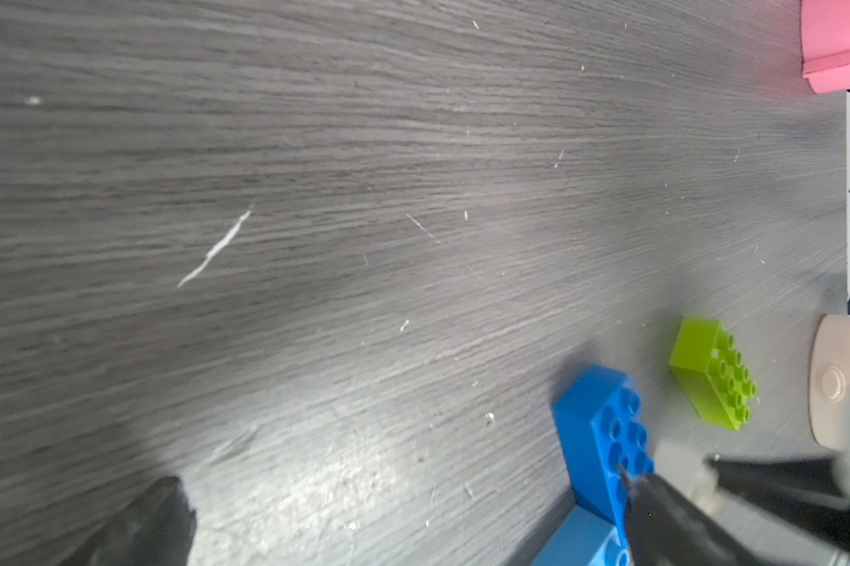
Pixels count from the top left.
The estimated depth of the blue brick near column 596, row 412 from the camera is eighteen centimetres.
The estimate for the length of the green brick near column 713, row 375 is seven centimetres.
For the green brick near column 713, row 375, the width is three centimetres.
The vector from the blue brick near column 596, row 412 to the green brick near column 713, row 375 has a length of ten centimetres.
